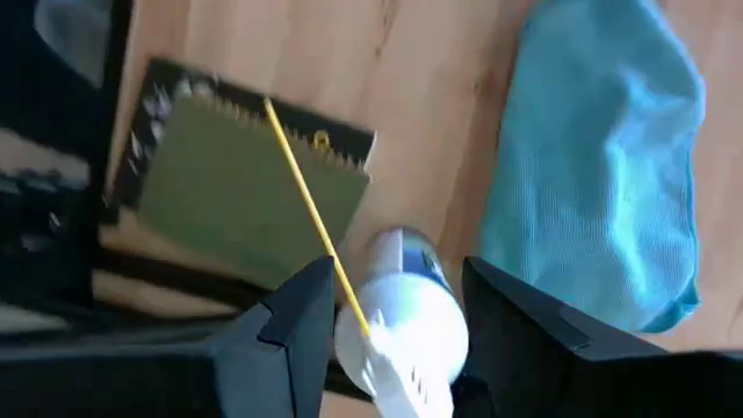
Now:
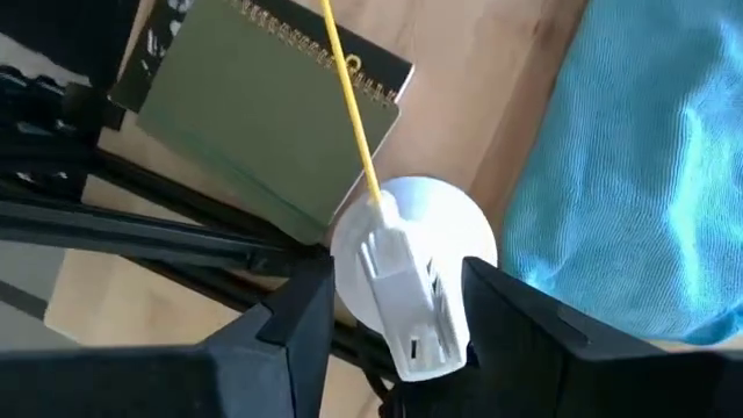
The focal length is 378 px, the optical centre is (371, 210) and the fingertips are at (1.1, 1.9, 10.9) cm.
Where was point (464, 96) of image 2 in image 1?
[425, 152]
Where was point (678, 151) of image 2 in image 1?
[610, 180]
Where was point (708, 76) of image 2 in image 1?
[621, 117]
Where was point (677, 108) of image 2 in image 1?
[602, 145]
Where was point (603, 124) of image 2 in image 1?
[545, 164]
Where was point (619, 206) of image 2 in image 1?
[570, 229]
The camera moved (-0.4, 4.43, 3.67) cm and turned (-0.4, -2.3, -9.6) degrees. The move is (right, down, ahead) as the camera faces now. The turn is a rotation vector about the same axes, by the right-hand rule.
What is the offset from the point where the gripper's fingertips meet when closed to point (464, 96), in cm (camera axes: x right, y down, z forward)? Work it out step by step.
Same point in image 1: (425, 152)
Lens distortion: small
Without the rotation = (425, 152) rotated by (0.4, 2.3, 9.6) degrees = (450, 160)
Disparity in y = 160 - 96 = 64 px
Pixels from centre = 160 - 210 = -50 px
Depth = (focal length · move down - pixels from centre · move ahead) / disparity = (378 · 4.43 - (-50) · 3.67) / 64 = (1674.54 - (-183.5)) / 64 = 1858.04 / 64 = 29.0 cm
Right of the camera = (x - centre x) · depth / focal length = (464 - 371) · 29.0 / 378 = 7.1 cm
Down from the camera = (y - centre y) · depth / focal length = (96 - 210) · 29.0 / 378 = -8.7 cm
From the fingertips = (right, down, depth) - fingertips = (7.1, -8.7, 29.0) - (1.1, 1.9, 10.9) = (6.0, -10.6, 18.1) cm
Between the fingers? no
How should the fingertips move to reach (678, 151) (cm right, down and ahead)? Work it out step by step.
Same point in image 1: (610, 180)
Lens distortion: small
Without the rotation = (610, 180) rotated by (0.4, 2.3, 9.6) degrees = (634, 219)
Disparity in y = 219 - 151 = 68 px
Pixels from centre = 219 - 210 = 9 px
Depth = (focal length · move down - pixels from centre · move ahead) / disparity = (378 · 4.43 - 9 · 3.67) / 68 = (1674.54 - 33.03) / 68 = 1641.51 / 68 = 24.1 cm
Right of the camera ≈ 19.8 cm
Down from the camera ≈ -3.8 cm
From the fingertips = (right, down, depth) - fingertips = (19.8, -3.8, 24.1) - (1.1, 1.9, 10.9) = (18.7, -5.7, 13.2) cm
Between the fingers? no
